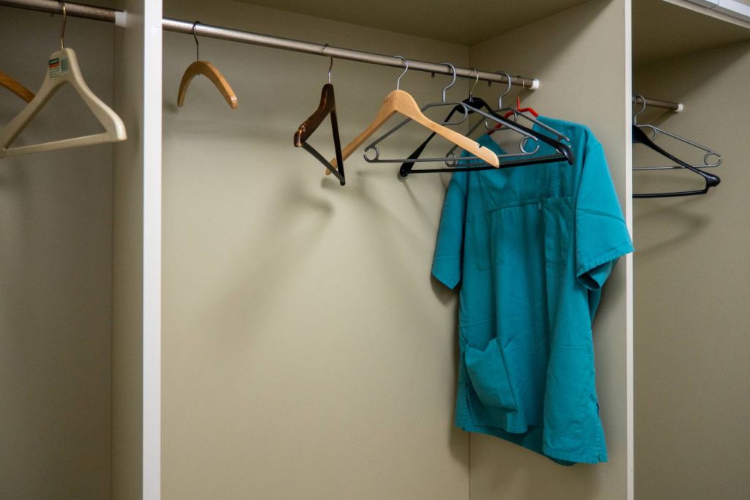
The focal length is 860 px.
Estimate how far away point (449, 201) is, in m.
2.404
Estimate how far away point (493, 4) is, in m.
2.168
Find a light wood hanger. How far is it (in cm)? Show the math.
Position in the image: (417, 116)
Endpoints: (375, 119), (496, 155)
Size in the image = sqrt((496 - 375)**2 + (155 - 119)**2) = 126 px
True size ~ 29.0 cm
Depth = focal length * true size / size in the image = 860 * 29.0 / 126 = 197.9 cm
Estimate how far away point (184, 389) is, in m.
2.054
